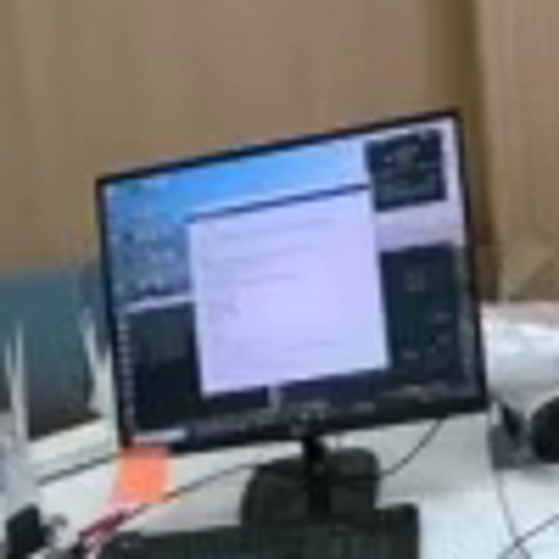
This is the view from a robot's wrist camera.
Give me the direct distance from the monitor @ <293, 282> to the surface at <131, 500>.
Approximately 0.33 meters.
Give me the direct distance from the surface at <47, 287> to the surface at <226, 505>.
Approximately 1.62 meters.
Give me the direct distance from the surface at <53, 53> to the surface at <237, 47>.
Approximately 0.65 meters.
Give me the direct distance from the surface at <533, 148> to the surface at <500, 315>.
Approximately 1.50 meters.
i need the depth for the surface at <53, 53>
Approximately 2.75 meters.
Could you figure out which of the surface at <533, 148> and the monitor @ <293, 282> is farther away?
The surface at <533, 148>.
